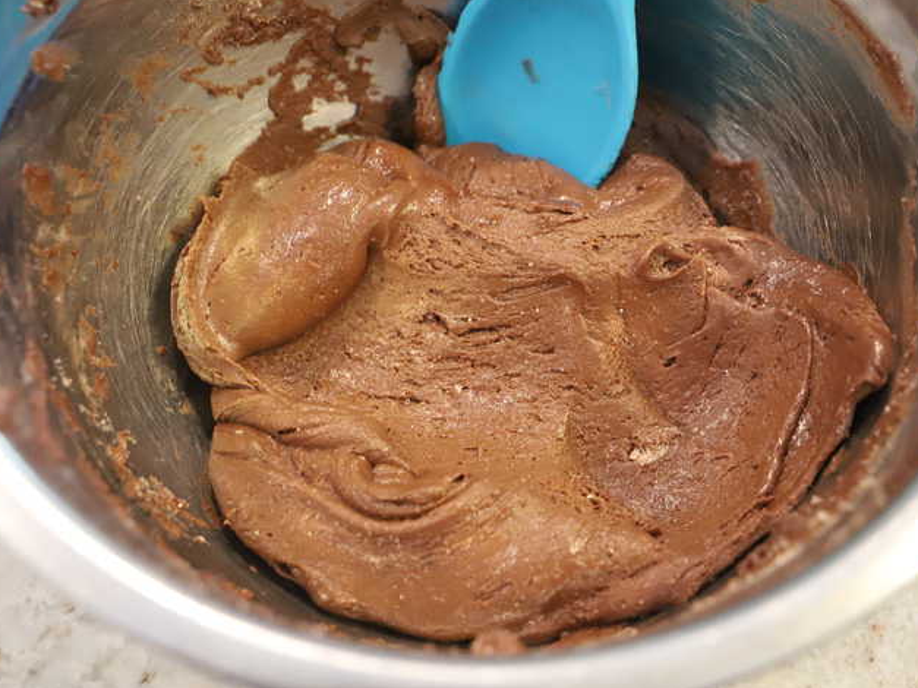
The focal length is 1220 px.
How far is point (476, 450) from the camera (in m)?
0.28
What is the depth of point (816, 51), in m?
0.28
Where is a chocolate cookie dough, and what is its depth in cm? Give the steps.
Location: (507, 381)
Edges: (185, 352), (876, 387)
Size in pixels = √((876 − 185)² + (387 − 352)²) = 692 px
Real size ≈ 16.0 cm
Distance from the camera = focal length × real size ÷ size in pixels = 1220 × 16.0 ÷ 692 = 28.2 cm
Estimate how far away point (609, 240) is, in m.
0.29
